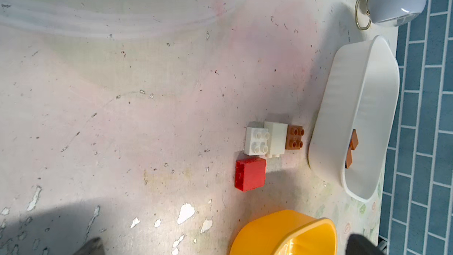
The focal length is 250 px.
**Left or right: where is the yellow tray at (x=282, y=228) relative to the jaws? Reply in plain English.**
Easy: right.

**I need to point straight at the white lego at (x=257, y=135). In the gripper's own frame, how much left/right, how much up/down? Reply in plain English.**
It's 4.3cm to the right and 8.4cm down.

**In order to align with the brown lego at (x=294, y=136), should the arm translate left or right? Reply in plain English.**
Right for the brown lego at (x=294, y=136).

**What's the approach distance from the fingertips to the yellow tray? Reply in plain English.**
That'd be 14.2cm.

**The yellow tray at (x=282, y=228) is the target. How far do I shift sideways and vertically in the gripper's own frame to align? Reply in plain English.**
It's 7.1cm to the right and 17.2cm down.

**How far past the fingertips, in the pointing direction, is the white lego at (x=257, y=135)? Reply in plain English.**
Still 19.6cm.

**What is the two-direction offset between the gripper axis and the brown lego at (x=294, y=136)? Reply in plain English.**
You'd move 10.1cm to the right and 11.0cm down.

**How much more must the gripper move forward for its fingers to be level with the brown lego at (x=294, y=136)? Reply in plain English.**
The brown lego at (x=294, y=136) is 22.9cm ahead.

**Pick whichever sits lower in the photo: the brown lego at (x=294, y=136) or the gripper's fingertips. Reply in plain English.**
The gripper's fingertips are lower in the photo.

